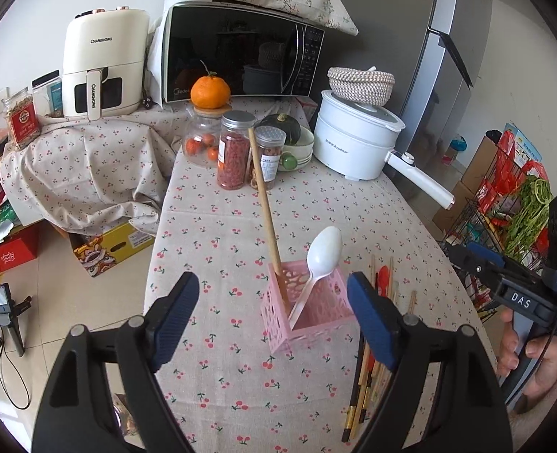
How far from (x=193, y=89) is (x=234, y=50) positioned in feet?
0.559

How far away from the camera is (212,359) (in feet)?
0.726

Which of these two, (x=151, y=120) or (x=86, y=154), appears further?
(x=151, y=120)

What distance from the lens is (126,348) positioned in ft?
0.177

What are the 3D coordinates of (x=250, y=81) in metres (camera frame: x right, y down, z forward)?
(-0.074, -0.382, 0.504)

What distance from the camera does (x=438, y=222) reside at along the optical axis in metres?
1.061

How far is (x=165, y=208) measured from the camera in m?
0.362

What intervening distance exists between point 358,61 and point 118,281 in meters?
1.072

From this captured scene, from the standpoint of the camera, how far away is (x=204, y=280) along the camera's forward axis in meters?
0.294

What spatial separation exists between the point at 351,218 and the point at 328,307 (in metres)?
0.262

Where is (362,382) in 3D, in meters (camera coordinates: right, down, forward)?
(0.106, 0.197, 0.217)

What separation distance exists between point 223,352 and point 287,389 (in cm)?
8.8

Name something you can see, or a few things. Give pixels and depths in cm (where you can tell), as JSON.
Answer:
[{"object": "microwave", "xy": [242, 60], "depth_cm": 44.2}, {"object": "white electric pot", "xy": [355, 140], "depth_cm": 46.6}, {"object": "pink perforated utensil holder", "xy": [311, 312]}, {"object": "white plastic spoon", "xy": [324, 255], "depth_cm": 21.6}, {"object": "wire rack", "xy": [508, 213]}, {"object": "dark squash", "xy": [293, 140], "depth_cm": 47.8}]

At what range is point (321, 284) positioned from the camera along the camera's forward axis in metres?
0.252

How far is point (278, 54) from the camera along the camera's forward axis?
0.474 m

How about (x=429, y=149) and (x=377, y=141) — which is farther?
(x=429, y=149)

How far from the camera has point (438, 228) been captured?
104.5cm

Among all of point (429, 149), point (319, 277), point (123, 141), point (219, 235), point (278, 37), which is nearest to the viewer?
point (319, 277)
